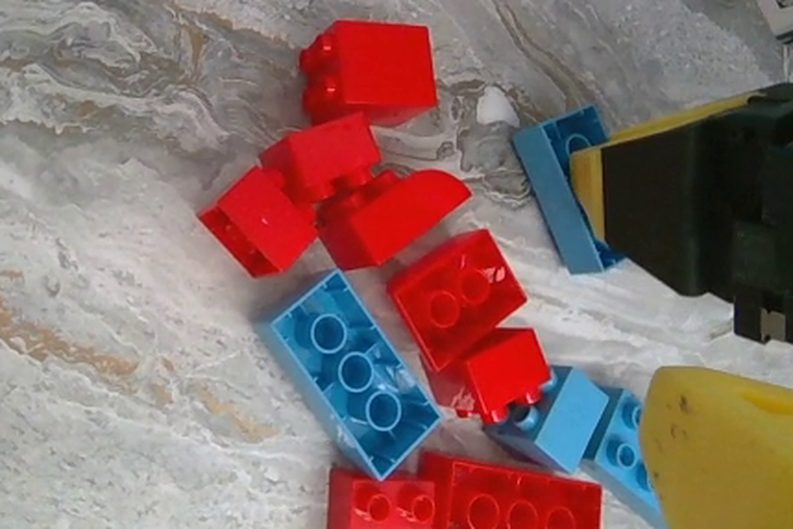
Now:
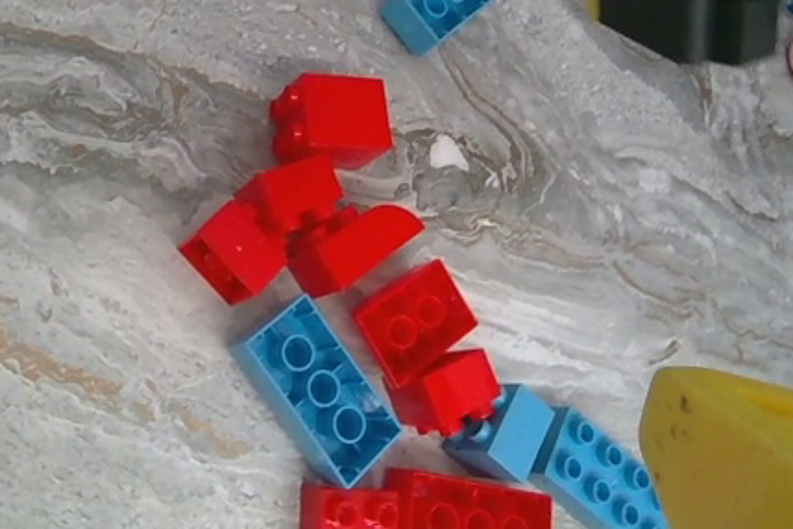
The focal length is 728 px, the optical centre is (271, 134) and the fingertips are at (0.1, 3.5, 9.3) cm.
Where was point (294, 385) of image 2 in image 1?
[323, 367]
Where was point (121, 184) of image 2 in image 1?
[134, 144]
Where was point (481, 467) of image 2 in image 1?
[526, 453]
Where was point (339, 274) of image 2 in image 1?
[374, 248]
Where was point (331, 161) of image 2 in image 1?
[368, 119]
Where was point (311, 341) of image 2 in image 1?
[343, 320]
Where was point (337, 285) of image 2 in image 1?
[372, 260]
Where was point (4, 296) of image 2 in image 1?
[7, 270]
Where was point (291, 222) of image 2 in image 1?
[322, 190]
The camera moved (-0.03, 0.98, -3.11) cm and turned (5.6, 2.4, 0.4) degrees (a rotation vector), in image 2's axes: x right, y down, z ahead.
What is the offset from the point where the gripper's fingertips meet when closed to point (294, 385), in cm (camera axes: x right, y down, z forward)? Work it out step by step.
Same point in image 1: (323, 367)
Lens distortion: small
With the camera's turn undone = (323, 367) rotated by (-5.6, -2.4, -0.4) degrees = (296, 447)
Disparity in y = 447 - 385 = 62 px
Pixels from centre = 447 - 134 = 313 px
Depth = (focal length · move down - pixels from centre · move ahead) / disparity = (728 · 0.98 - 313 · (-3.11)) / 62 = (713.44 - (-973.43)) / 62 = 1686.87 / 62 = 27.2 cm
Right of the camera = (x - centre x) · depth / focal length = (294 - 271) · 27.2 / 728 = 0.9 cm
Down from the camera = (y - centre y) · depth / focal length = (385 - 134) · 27.2 / 728 = 9.4 cm
From the fingertips = (right, down, depth) - fingertips = (0.9, 9.4, 27.2) - (0.1, 3.5, 9.3) = (0.8, 5.9, 17.9) cm
Between the fingers? no
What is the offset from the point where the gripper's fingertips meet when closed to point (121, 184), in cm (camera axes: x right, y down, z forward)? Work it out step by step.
Same point in image 1: (134, 144)
Lens distortion: small
With the camera's turn undone = (134, 144) rotated by (-5.6, -2.4, -0.4) degrees = (101, 217)
Disparity in y = 217 - 184 = 33 px
Pixels from centre = 217 - 134 = 83 px
Depth = (focal length · move down - pixels from centre · move ahead) / disparity = (728 · 0.98 - 83 · (-3.11)) / 33 = (713.44 - (-258.13)) / 33 = 971.57 / 33 = 29.4 cm
Right of the camera = (x - centre x) · depth / focal length = (121 - 271) · 29.4 / 728 = -6.1 cm
Down from the camera = (y - centre y) · depth / focal length = (184 - 134) · 29.4 / 728 = 2.0 cm
From the fingertips = (right, down, depth) - fingertips = (-6.1, 2.0, 29.4) - (0.1, 3.5, 9.3) = (-6.2, -1.5, 20.1) cm
Between the fingers? no
